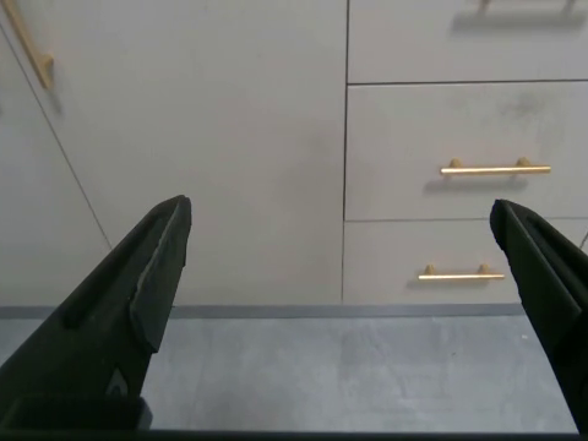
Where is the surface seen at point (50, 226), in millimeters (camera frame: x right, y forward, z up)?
(-395, 670, -9)

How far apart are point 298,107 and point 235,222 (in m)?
0.217

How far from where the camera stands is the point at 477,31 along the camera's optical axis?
1.408 ft

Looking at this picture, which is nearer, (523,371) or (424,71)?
(424,71)

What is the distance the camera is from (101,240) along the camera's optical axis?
2.249ft

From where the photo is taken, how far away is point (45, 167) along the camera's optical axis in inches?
23.34

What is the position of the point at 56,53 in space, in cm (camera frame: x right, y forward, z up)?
(-27.7, 48.1, 19.6)

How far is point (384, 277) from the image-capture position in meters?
0.689

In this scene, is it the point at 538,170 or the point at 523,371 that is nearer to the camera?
the point at 538,170

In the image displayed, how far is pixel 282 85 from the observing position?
48.2 cm

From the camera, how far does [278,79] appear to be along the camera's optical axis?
1.568 ft

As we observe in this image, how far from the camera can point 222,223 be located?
0.634m

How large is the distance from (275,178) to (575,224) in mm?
475

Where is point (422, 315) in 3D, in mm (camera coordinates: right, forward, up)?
(267, 821, -198)

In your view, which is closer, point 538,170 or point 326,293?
point 538,170

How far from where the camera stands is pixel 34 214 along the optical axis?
655mm

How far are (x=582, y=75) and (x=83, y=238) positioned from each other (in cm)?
75.8

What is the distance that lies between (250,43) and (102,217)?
14.82 inches

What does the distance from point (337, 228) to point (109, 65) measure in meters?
0.374

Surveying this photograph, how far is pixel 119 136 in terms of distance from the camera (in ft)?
1.797

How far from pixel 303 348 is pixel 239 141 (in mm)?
452
